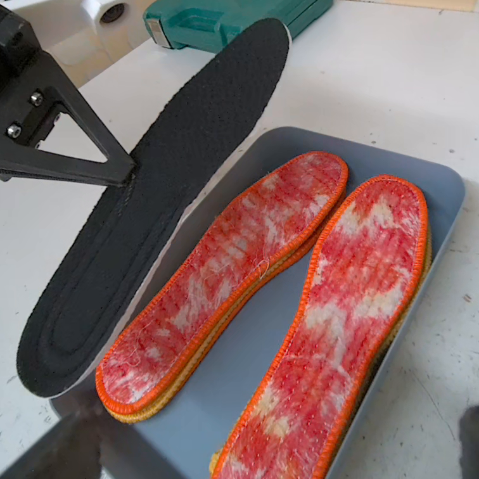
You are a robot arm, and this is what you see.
**What's the grasp width for the orange-edged insole at pixel [264, 230]? Answer in centimeters. No need to be exact. Return JSON.**
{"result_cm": 6}

**What distance separates the orange-edged insole at pixel [264, 230] from the camera? Answer in centimeters. No need to be exact. Return JSON.**
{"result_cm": 33}

**What's the real length of the orange-edged insole at pixel [264, 230], longest dimension? Answer in centimeters. No need to be exact. Return JSON.**
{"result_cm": 24}

